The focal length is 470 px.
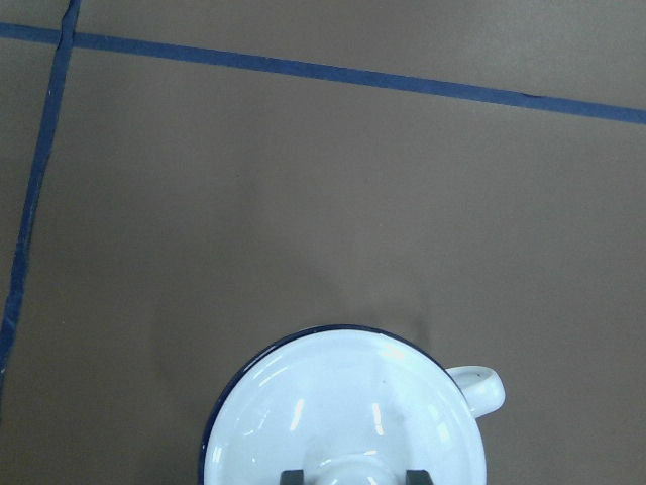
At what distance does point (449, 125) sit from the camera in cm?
30.1

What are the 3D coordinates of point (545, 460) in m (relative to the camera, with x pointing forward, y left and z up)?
(0.283, -0.134, -0.130)

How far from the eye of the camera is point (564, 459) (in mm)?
284

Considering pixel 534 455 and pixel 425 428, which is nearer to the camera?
pixel 425 428

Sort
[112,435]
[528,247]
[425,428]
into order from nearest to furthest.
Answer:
[425,428] → [112,435] → [528,247]

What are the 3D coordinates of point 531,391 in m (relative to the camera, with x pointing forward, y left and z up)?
(0.287, -0.127, -0.089)

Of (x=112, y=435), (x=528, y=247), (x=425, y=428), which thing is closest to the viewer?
(x=425, y=428)

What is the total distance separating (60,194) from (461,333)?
25.9cm

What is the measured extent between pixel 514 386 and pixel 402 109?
186 mm

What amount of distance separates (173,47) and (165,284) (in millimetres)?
149

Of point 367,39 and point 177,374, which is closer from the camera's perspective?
point 177,374

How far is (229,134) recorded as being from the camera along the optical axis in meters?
0.293

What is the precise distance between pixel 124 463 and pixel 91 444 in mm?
22

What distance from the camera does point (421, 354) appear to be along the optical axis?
191 mm

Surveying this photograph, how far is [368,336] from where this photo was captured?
18.9 cm

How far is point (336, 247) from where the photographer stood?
0.289 metres

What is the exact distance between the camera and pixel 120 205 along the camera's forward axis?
0.286 m

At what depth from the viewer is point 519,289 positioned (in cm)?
29.3

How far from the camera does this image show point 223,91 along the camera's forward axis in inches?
11.65

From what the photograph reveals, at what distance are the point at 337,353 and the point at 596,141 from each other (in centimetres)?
23.5

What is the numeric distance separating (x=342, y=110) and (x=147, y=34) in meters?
0.133

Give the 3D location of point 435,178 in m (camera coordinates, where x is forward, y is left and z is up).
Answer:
(0.297, -0.071, 0.042)
